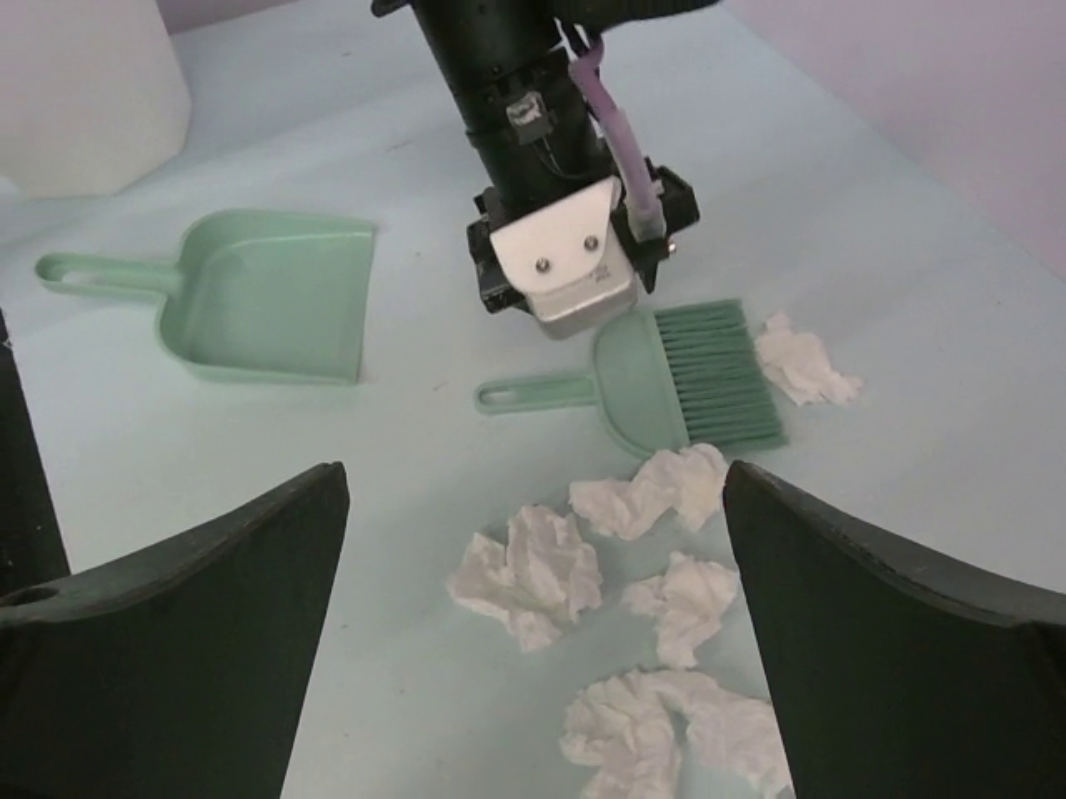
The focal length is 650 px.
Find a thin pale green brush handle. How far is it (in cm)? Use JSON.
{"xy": [572, 390], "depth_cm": 43.7}
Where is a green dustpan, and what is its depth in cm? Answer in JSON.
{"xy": [260, 298], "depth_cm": 46.4}
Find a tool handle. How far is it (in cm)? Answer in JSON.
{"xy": [64, 273], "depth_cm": 42.3}
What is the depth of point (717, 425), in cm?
42.5
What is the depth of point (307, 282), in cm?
47.3
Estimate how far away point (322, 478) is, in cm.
13.5
